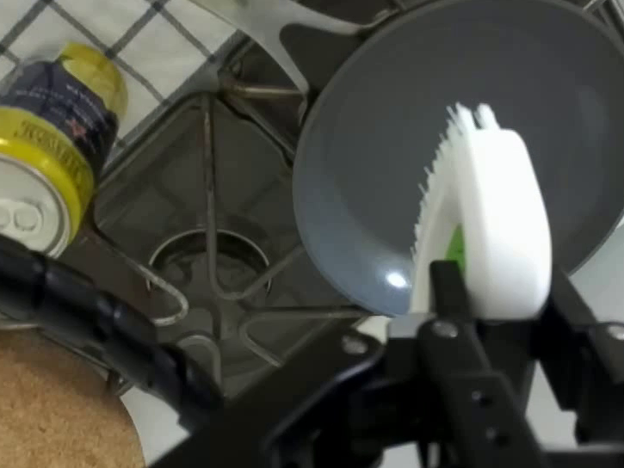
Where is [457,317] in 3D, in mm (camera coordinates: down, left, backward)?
(18, -31, -132)

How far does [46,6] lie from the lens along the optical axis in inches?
13.67

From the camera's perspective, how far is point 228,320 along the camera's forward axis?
453mm

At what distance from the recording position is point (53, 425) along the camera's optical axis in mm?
446

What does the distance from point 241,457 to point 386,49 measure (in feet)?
0.835

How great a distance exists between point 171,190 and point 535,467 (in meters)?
0.369

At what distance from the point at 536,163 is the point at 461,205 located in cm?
23.0

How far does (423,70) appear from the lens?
332 millimetres

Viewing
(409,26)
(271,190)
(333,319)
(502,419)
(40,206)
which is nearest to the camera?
(502,419)

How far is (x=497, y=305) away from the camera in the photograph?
148mm

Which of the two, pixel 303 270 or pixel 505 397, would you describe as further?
pixel 303 270

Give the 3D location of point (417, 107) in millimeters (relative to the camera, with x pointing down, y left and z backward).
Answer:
(-70, -59, -348)

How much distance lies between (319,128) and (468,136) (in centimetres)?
16.3

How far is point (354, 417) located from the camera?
0.385 feet

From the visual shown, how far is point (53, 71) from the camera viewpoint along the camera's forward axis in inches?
12.17

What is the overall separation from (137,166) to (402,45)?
0.189 m

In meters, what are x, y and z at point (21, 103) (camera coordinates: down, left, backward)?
(-0.054, 0.118, -0.274)

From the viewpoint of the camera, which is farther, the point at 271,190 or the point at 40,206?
the point at 271,190

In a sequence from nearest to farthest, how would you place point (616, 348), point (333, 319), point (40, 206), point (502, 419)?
point (502, 419), point (616, 348), point (40, 206), point (333, 319)

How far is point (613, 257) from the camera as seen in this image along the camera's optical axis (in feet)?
1.618

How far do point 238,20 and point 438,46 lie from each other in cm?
10.9

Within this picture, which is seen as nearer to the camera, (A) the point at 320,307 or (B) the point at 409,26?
(B) the point at 409,26

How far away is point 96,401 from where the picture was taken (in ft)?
1.562
